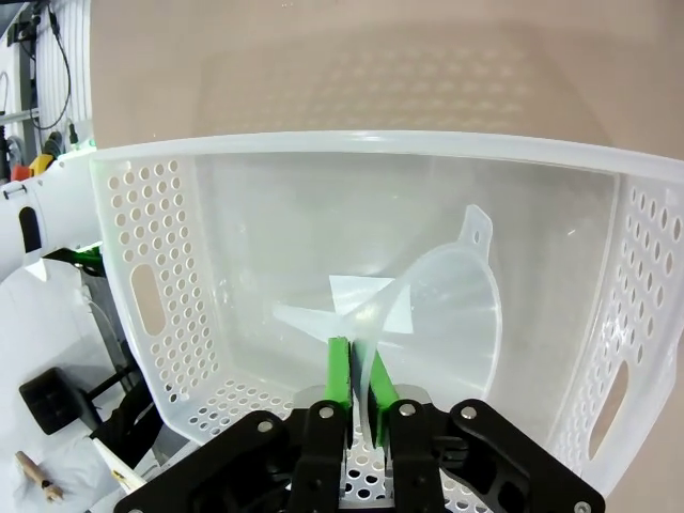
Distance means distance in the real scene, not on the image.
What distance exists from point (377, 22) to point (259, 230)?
15.1cm

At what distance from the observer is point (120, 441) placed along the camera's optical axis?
1566mm

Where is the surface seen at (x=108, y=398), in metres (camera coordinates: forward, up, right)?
(2.320, -0.989, -1.723)

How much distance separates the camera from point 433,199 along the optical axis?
0.20 meters

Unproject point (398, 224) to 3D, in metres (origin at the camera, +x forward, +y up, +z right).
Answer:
(0.210, 0.020, 0.029)

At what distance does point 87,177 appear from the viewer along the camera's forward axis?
1.473 feet

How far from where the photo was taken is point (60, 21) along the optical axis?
1.559 feet

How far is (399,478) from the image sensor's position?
7.5 cm

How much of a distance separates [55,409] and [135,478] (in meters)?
1.50

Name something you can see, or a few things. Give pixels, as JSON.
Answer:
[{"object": "clear funnel", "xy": [448, 309]}]

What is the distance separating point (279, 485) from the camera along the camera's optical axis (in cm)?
9.6

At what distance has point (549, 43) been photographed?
13.9 cm

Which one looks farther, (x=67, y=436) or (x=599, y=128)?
(x=67, y=436)

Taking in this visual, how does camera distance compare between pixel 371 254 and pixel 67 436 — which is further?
pixel 67 436

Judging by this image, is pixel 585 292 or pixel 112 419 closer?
pixel 585 292

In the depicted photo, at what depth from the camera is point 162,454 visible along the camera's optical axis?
117.02 inches

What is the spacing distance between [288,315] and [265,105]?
144mm

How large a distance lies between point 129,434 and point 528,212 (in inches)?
85.20
